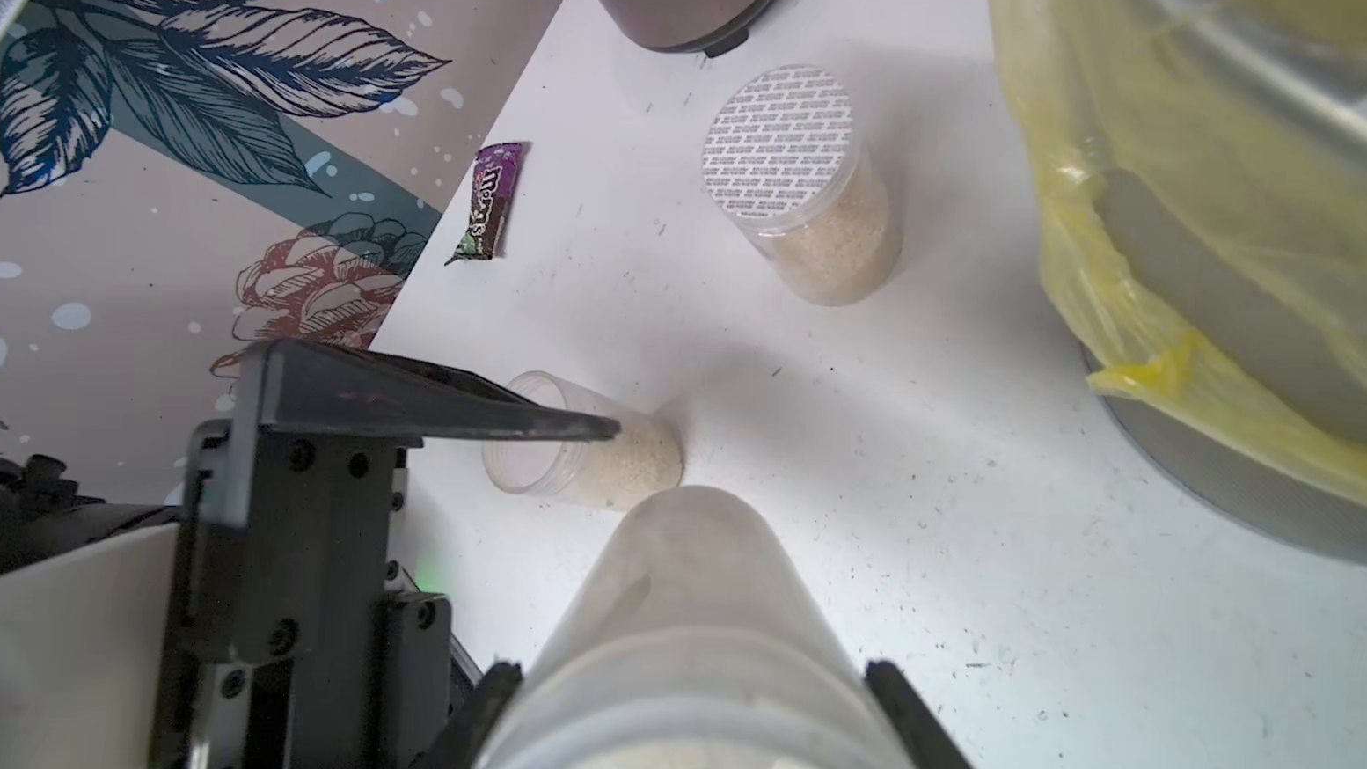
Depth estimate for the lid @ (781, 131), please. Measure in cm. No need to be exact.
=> Maybe 30 centimeters.
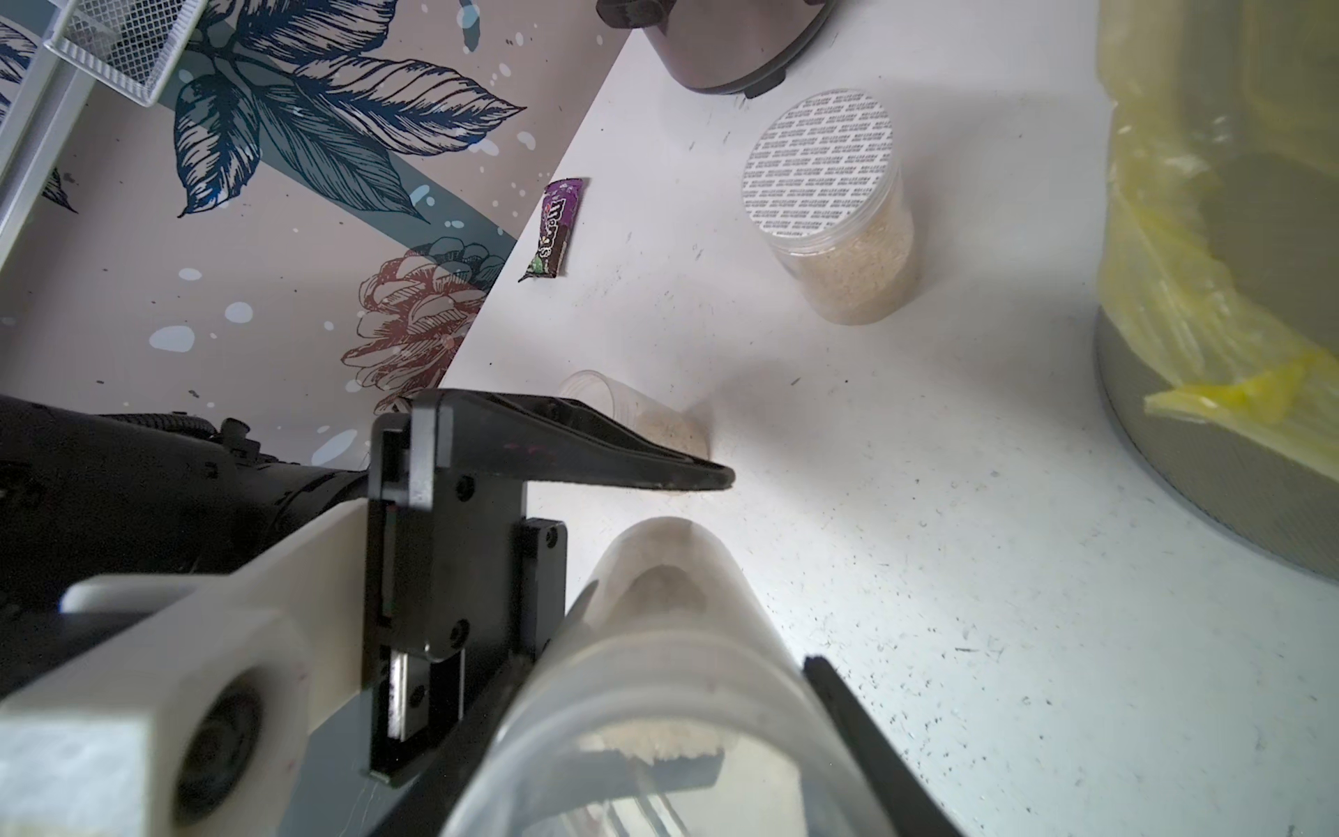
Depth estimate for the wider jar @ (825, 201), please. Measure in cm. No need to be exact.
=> Maybe 25 centimeters.
